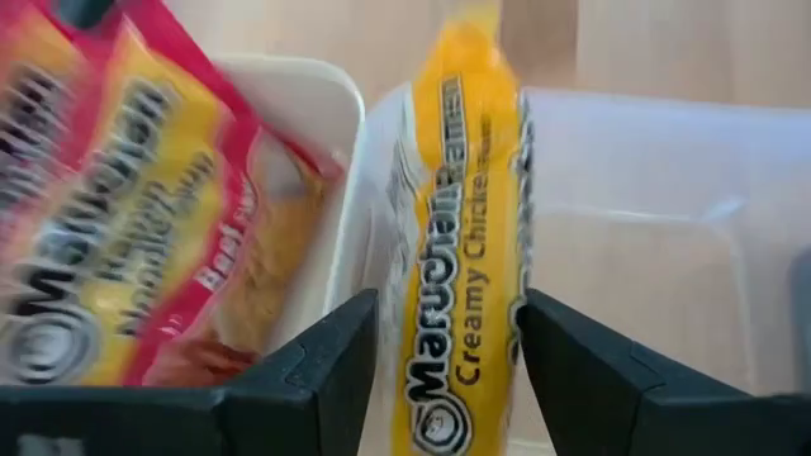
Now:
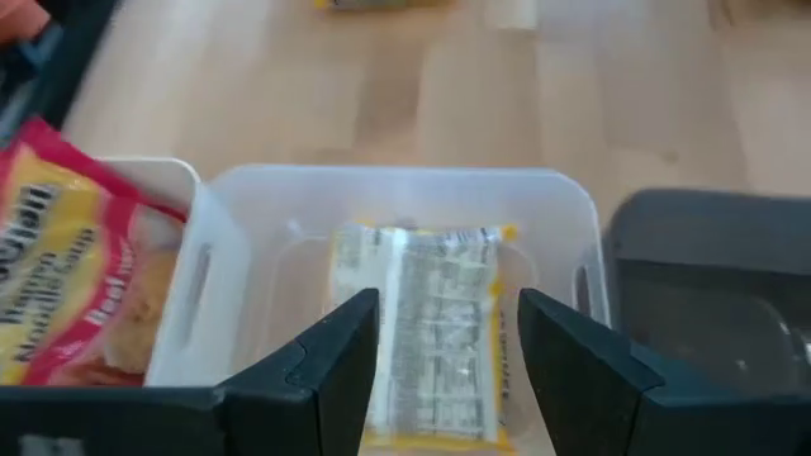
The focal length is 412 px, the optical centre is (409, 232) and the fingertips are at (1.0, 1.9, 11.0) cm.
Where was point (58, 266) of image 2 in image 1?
[167, 203]
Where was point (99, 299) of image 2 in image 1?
[213, 254]
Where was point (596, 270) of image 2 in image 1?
out of view
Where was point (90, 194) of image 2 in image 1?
[208, 106]
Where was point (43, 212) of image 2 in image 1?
[155, 123]
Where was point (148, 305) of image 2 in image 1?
[264, 266]
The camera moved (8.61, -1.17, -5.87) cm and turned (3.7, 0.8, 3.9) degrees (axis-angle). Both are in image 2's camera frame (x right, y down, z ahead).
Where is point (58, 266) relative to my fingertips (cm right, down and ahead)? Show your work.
Same point in image 1: (167, 203)
Lens distortion: small
With the camera's turn undone = (167, 203) rotated by (-3.7, -0.8, -3.9) degrees = (159, 246)
Shift in x = 159 - 58 = 101 px
Pixels from centre = 159 - 409 = -250 px
Depth = (focal length × move right - pixels from centre × move ahead) / shift = (412 × 8.61 - (-250) × (-5.87)) / 101 = (3547.32 - 1467.5) / 101 = 2079.82 / 101 = 20.6 cm
Right of the camera ≈ -17.8 cm
Down from the camera ≈ 1.7 cm
Offset = (right, down, depth) - fingertips = (-17.8, 1.7, 20.6) - (1.0, 1.9, 11.0) = (-18.8, -0.2, 9.6) cm
Between the fingers? no
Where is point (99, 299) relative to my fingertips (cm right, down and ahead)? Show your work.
Same point in image 1: (213, 254)
Lens distortion: small
With the camera's turn undone = (213, 254) rotated by (-3.7, -0.8, -3.9) degrees = (207, 295)
Shift in x = 207 - 99 = 108 px
Pixels from centre = 207 - 409 = -202 px
Depth = (focal length × move right - pixels from centre × move ahead) / shift = (412 × 8.61 - (-202) × (-5.87)) / 108 = (3547.32 - 1185.74) / 108 = 2361.58 / 108 = 21.9 cm
Right of the camera ≈ -16.7 cm
Down from the camera ≈ 3.6 cm
Offset = (right, down, depth) - fingertips = (-16.7, 3.6, 21.9) - (1.0, 1.9, 11.0) = (-17.7, 1.7, 10.9) cm
Between the fingers? no
